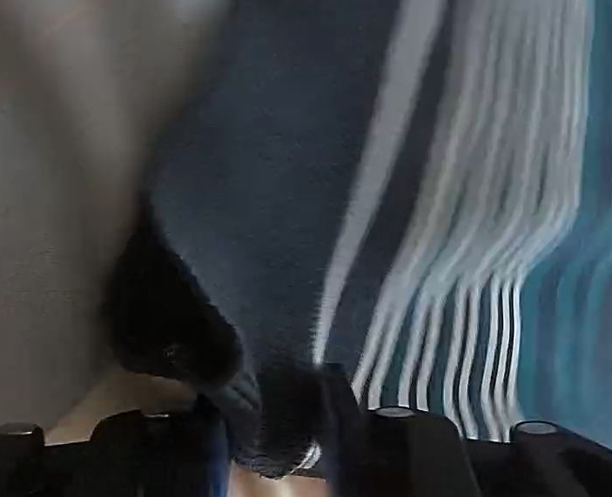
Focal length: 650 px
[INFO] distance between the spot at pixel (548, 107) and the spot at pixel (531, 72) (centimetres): 1.7
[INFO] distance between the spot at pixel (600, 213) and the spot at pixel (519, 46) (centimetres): 9.2
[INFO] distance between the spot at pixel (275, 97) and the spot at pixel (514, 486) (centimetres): 11.3
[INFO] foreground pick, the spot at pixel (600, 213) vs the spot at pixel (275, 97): spot at pixel (275, 97)
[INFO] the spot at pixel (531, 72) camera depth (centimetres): 23.4
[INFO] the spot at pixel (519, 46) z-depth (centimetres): 22.9
